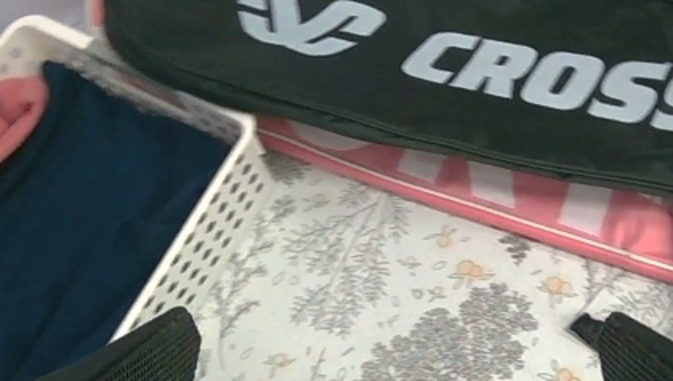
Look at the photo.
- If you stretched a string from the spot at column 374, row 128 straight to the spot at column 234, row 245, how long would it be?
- They're about 136 mm apart.
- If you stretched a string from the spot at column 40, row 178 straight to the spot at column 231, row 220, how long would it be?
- They're about 134 mm apart.
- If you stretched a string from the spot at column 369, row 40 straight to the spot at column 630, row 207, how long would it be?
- They're about 218 mm apart.
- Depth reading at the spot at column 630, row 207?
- Estimated at 437 mm.
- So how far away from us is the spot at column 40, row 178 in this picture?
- Estimated at 491 mm.
